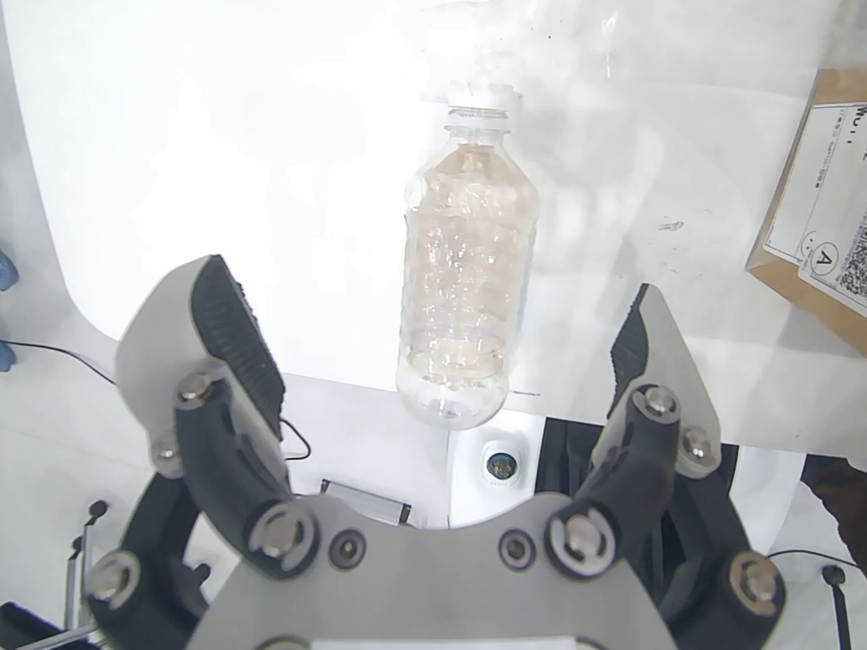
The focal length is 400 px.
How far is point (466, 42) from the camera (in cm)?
20.6
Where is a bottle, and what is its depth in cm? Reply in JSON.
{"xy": [472, 207], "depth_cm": 18.1}
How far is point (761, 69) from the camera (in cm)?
19.0
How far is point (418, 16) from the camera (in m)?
0.205
